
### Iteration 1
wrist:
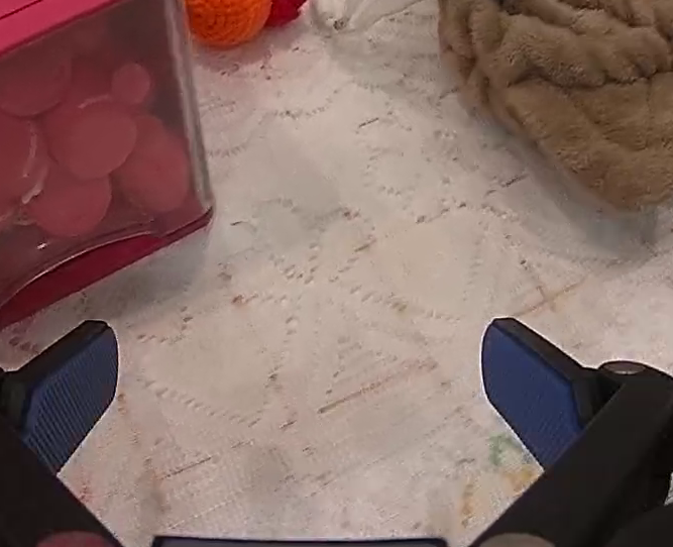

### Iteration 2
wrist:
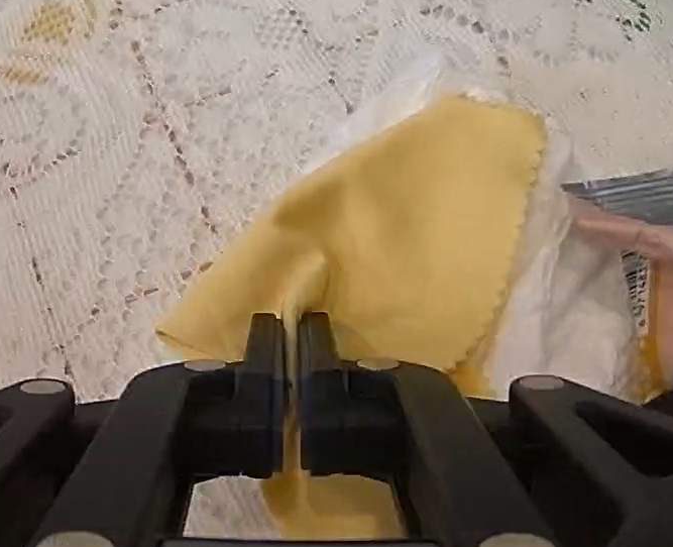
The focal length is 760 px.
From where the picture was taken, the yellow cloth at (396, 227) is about 15.7 cm away.
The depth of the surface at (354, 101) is 20.4 cm.
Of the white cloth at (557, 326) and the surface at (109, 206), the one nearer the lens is the white cloth at (557, 326).
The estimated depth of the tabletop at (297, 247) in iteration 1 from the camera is 26.5 cm.
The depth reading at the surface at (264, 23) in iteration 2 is 21.4 cm.
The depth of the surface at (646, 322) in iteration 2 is 16.1 cm.
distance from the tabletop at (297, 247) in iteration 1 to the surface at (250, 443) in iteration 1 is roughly 7.2 cm
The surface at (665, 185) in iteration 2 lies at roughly 17.0 cm from the camera.
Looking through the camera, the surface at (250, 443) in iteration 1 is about 23.4 cm away.
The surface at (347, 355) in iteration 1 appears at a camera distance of 24.9 cm.
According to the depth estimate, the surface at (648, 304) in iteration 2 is 16.1 cm from the camera.
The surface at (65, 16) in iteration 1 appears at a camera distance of 15.7 cm.
